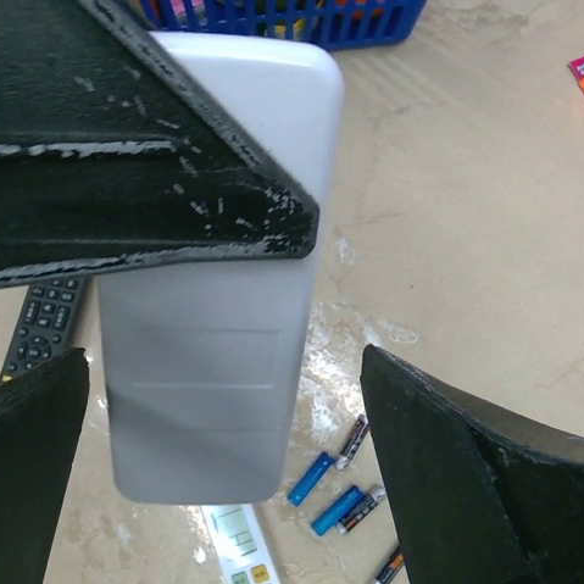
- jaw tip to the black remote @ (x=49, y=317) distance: 268 millimeters
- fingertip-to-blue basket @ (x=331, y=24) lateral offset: Right: 84 millimeters
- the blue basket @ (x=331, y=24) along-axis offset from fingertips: 333 millimeters
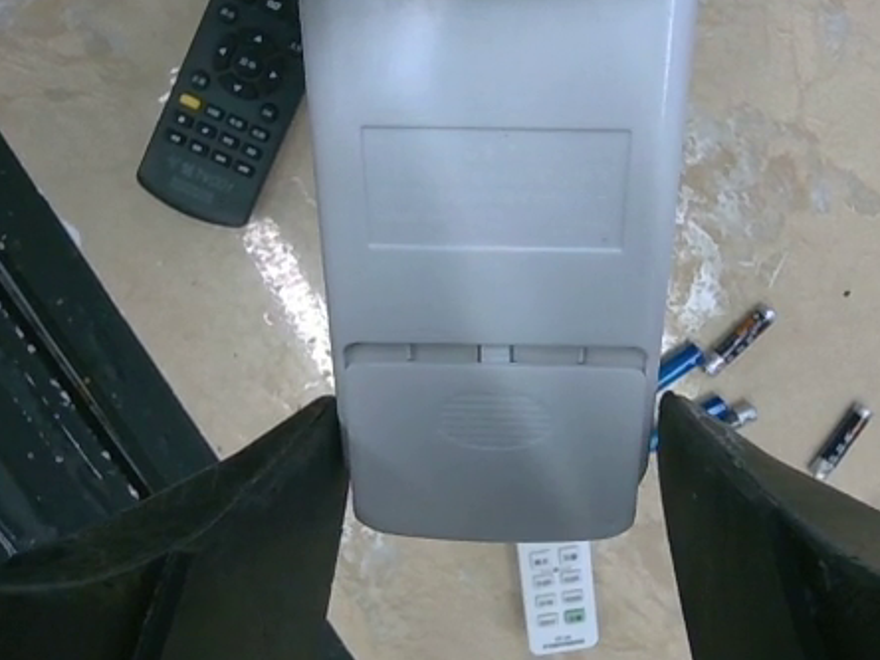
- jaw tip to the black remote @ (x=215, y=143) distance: 218 millimeters
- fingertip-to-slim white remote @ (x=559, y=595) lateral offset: Right: 25 millimeters
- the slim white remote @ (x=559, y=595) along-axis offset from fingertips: 55 millimeters
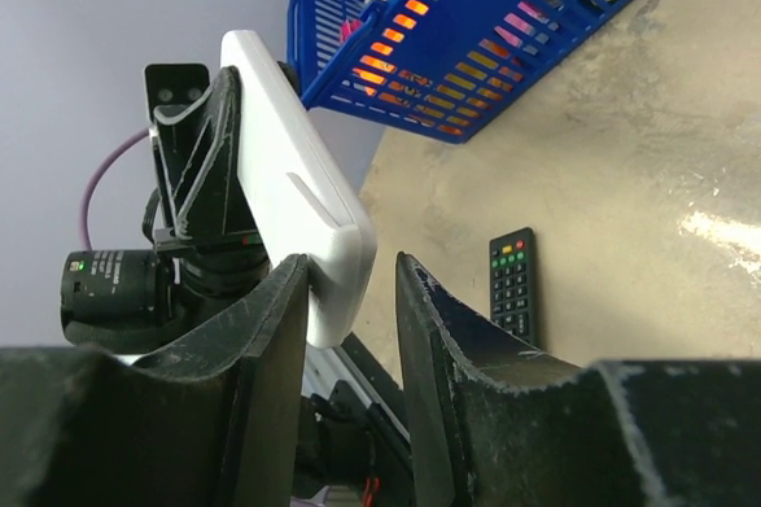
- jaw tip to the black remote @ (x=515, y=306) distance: 326 millimeters
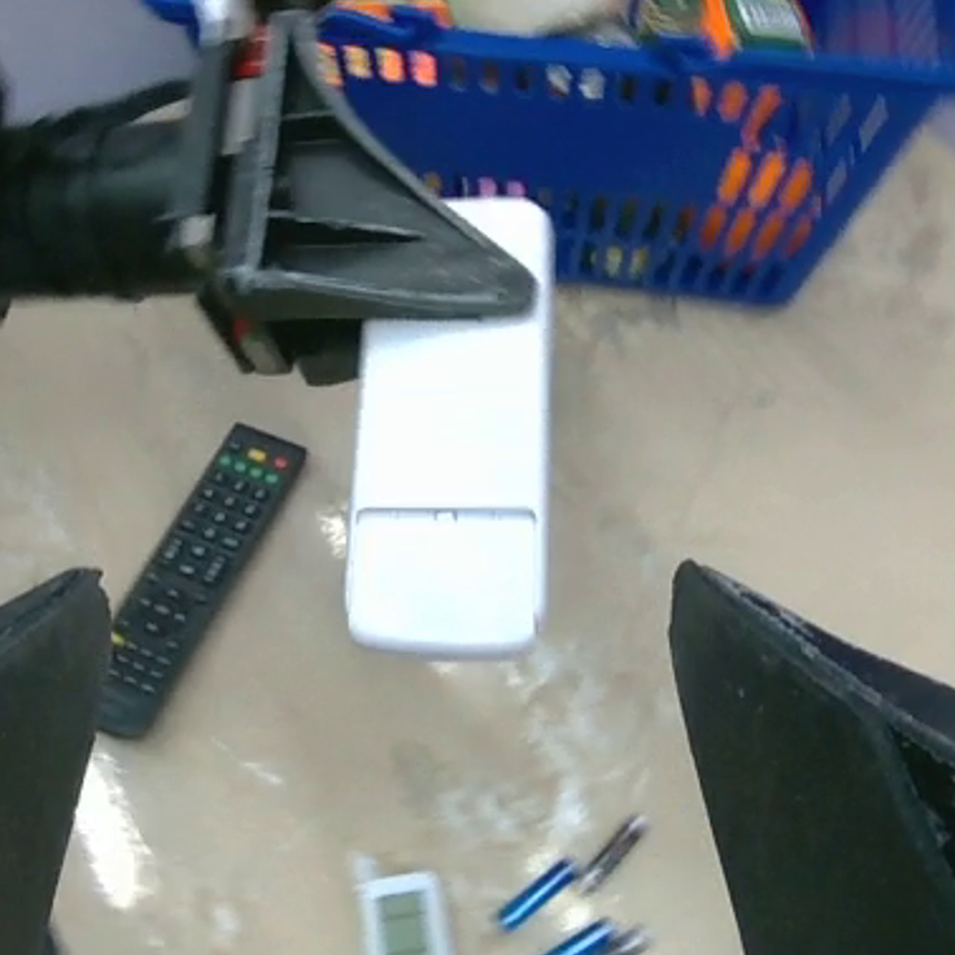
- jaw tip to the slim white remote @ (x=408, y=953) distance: 346 millimeters
